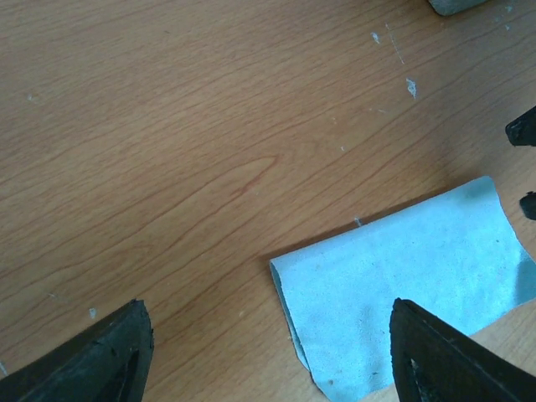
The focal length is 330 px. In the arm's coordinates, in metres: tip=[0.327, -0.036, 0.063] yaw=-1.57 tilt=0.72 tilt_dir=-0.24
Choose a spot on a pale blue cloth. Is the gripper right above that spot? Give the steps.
Pale blue cloth: at (449, 255)
Spot straight below the gripper: (244, 311)
Error right in the picture: about 0.110 m
Error up in the picture: about 0.027 m
Picture right, in the arm's axes = (cos(yaw), sin(yaw)) = (cos(-1.57), sin(-1.57)) = (0.001, -1.000)
Picture up, in the arm's axes = (-sin(yaw), cos(yaw)) = (1.000, 0.001)
Move = error right * picture right + error up * picture up = 0.110 * (0.001, -1.000) + 0.027 * (1.000, 0.001) = (0.027, -0.110) m
New position = tip + move = (0.327, -0.036) + (0.027, -0.110) = (0.354, -0.146) m
Distance to move = sqrt(0.027^2 + (-0.110)^2) = 0.113 m
Lined up (within 0.02 m)? 0.113 >= 0.02, so no
